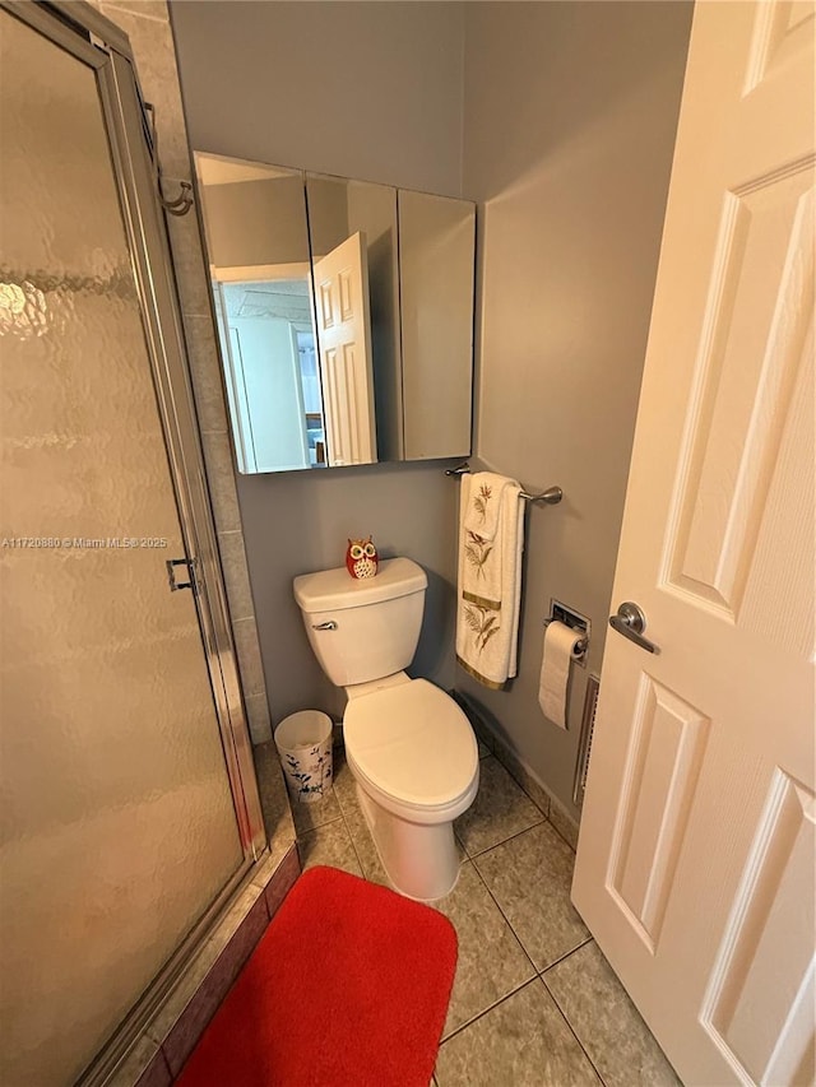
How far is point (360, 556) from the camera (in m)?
1.460
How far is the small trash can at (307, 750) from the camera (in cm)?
156.0
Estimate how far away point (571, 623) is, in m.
1.209
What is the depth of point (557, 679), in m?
1.233
